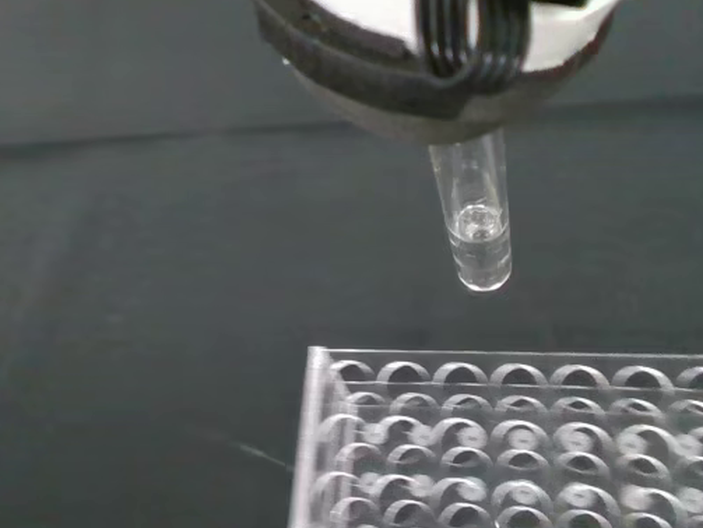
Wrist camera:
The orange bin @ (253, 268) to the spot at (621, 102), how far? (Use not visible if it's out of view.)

not visible

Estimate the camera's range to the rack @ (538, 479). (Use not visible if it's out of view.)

Approx. 40.1 centimeters

